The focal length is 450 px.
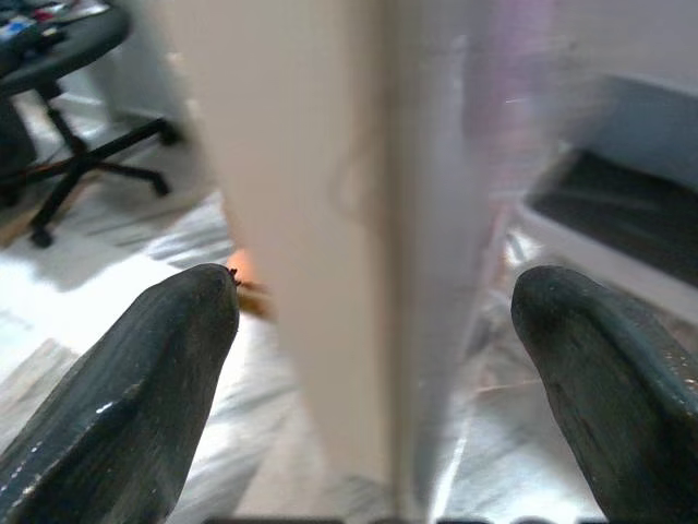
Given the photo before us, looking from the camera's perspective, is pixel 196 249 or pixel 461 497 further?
pixel 196 249

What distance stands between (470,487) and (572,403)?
747mm

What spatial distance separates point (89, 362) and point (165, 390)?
0.037ft

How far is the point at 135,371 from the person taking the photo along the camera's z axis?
0.062 meters

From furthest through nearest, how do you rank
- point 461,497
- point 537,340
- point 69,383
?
point 461,497 > point 537,340 > point 69,383

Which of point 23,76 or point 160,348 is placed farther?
point 23,76

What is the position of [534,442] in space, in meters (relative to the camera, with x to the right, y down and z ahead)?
(0.311, 0.308, 0.764)

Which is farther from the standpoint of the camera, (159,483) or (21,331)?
(21,331)

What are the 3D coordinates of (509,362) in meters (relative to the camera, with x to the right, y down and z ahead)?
(0.303, 0.194, 0.866)

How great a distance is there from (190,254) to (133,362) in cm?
117.0

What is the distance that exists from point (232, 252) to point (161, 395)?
3.685 ft

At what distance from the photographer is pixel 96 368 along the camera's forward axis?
0.062m

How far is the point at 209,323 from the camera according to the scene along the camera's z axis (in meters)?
0.081

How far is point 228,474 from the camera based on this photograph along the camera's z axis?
2.602 ft

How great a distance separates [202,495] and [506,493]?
51.4 centimetres

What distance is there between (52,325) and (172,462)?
3.938ft

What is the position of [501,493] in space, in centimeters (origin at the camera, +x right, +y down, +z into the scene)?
(23.6, 37.1, 71.5)

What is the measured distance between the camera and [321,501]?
74.7 centimetres

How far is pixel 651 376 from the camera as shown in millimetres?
60

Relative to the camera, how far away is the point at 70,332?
103.1 cm

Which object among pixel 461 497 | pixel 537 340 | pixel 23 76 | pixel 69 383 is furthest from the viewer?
pixel 23 76

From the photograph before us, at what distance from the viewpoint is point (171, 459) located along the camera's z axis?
0.070m

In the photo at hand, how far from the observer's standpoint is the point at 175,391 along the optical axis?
67 mm
